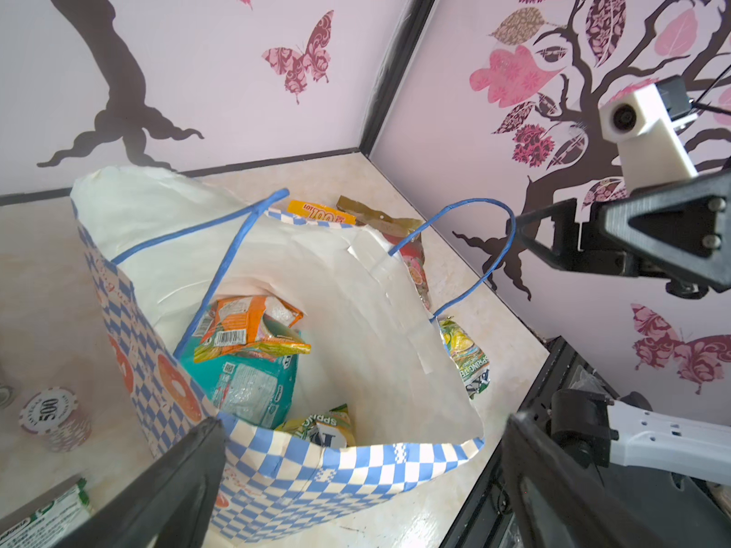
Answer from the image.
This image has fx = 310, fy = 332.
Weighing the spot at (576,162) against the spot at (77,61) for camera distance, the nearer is the spot at (77,61).
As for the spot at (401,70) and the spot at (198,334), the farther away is the spot at (401,70).
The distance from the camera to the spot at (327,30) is 634 millimetres.
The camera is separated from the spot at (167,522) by 77 millimetres.
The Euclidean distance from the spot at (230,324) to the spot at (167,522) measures 313 millimetres.
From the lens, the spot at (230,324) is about 368 millimetres away.
